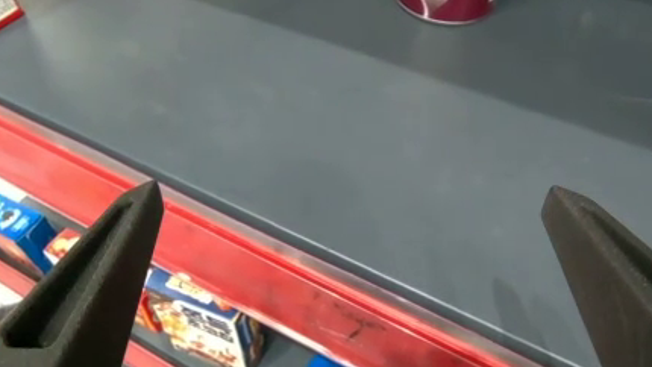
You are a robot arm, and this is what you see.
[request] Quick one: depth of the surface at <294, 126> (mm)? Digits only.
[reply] 296
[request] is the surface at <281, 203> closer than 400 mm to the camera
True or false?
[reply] true
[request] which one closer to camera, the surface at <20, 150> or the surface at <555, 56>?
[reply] surface at <20, 150>
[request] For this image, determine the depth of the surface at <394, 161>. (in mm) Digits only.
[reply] 283
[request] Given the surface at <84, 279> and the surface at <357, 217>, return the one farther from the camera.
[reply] surface at <357, 217>
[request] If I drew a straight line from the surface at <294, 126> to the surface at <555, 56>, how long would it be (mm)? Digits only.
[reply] 195
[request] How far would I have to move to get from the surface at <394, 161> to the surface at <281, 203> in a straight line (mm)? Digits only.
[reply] 71
